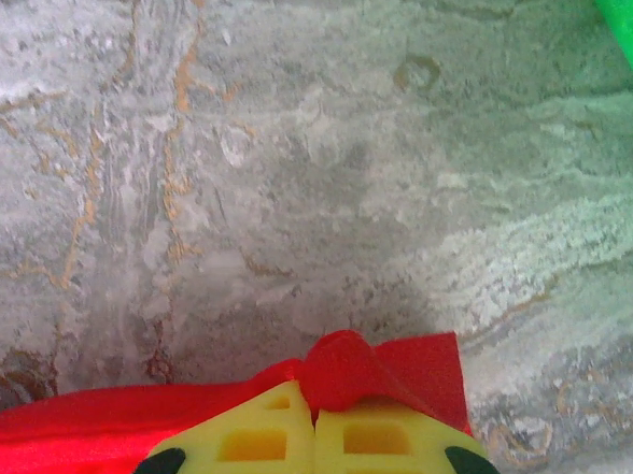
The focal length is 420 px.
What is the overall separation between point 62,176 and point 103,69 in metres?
0.039

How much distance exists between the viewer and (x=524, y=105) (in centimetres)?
13.6

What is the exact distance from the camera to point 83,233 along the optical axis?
0.473 ft

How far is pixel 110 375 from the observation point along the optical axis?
15.3 cm

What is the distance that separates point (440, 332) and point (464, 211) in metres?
0.044

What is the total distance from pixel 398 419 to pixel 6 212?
14.7cm

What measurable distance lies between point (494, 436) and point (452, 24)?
146 mm

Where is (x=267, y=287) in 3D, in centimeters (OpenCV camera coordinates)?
(-1.7, 1.8, 14.7)

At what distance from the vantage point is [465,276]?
0.478 ft

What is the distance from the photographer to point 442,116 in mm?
137

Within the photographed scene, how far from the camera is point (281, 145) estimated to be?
13.9 cm

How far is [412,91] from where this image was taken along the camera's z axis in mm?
135

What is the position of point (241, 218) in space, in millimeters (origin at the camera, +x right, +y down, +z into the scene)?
(-25, -6, 143)

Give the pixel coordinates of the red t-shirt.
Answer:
(340, 372)

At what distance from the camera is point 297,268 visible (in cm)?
14.6
